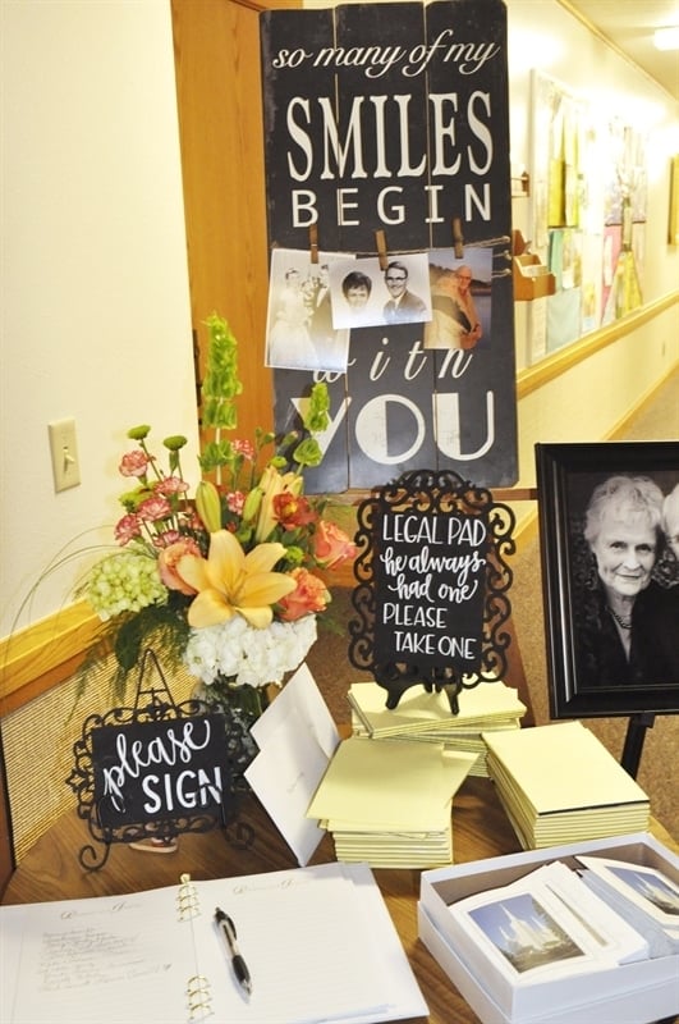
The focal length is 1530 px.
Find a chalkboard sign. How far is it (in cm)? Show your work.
Pixel: (431, 585)
Endpoints: (429, 688), (436, 472)
Size in the image = √((436 - 429)² + (688 - 472)²) = 216 px
Real size ≈ 29.1 cm
Distance from the camera = focal length × real size / size in the image = 1530 × 29.1 / 216 = 206.1 cm
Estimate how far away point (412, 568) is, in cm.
205.9
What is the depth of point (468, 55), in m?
2.224
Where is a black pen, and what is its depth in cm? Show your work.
Pixel: (234, 950)
Endpoints: (218, 906), (248, 995)
Size in the image = √((248 - 218)² + (995 - 906)²) = 94 px
Real size ≈ 10.5 cm
Distance from the camera = focal length × real size / size in the image = 1530 × 10.5 / 94 = 170.9 cm
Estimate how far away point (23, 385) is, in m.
2.455
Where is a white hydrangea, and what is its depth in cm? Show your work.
Pixel: (249, 650)
Endpoints: (184, 659), (313, 641)
Size in the image = √((313 - 184)² + (659 - 641)²) = 130 px
Real size ≈ 15.9 cm
Distance from the camera = focal length × real size / size in the image = 1530 × 15.9 / 130 = 187.1 cm
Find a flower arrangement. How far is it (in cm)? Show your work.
Pixel: (219, 544)
Endpoints: (191, 672), (226, 324)
Size in the image = √((226 - 191)² + (672 - 324)²) = 350 px
Real size ≈ 43.3 cm
Distance from the camera = focal length × real size / size in the image = 1530 × 43.3 / 350 = 189.3 cm
